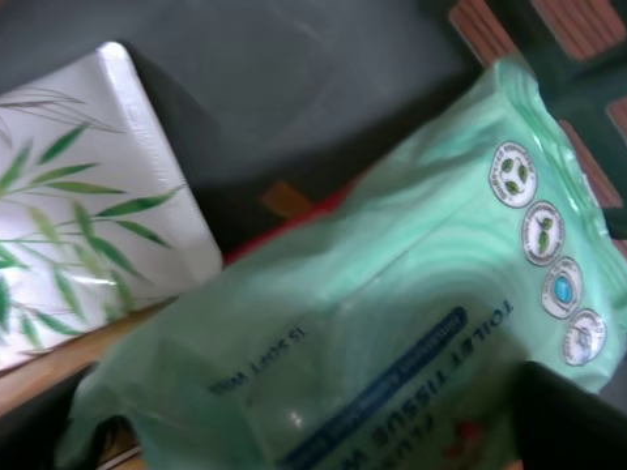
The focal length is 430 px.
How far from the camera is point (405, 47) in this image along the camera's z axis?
0.387ft

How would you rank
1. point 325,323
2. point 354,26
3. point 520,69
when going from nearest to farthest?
point 325,323
point 520,69
point 354,26

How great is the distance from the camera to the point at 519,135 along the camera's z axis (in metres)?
0.090

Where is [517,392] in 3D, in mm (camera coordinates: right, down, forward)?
(44, 34, 91)

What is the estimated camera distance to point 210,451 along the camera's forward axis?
70 mm

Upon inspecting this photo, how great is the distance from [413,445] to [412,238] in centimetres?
3.8

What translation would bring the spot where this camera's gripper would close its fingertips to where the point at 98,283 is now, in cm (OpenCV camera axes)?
(-4.8, -2.2, 0.4)

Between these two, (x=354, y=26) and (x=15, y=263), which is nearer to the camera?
(x=15, y=263)

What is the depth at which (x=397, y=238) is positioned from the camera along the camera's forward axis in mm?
79

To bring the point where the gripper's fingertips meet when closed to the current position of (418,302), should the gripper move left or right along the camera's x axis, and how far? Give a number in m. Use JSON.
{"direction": "right", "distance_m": 0.022}

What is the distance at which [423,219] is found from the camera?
81mm

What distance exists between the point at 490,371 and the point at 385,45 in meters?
0.089

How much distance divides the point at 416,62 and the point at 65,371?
0.119m

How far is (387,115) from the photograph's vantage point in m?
0.123

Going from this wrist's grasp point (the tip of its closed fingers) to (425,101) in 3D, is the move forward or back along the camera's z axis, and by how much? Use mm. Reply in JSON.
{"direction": "forward", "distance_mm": 26}

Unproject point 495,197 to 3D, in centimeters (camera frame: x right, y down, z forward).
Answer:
(3.6, -0.7, 8.5)

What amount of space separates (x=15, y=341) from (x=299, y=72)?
0.331 feet

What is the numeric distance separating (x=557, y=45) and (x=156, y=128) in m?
0.091

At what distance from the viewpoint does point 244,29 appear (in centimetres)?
11.8

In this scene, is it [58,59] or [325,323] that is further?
[58,59]

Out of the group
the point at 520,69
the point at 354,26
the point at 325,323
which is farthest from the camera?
the point at 354,26

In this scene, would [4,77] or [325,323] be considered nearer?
[325,323]

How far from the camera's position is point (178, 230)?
0.330 ft

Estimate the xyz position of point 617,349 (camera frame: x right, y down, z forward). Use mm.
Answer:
(71, 27, 99)

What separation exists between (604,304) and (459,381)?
4.4 cm

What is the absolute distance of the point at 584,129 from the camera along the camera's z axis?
9.0cm

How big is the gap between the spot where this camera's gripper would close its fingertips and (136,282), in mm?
46
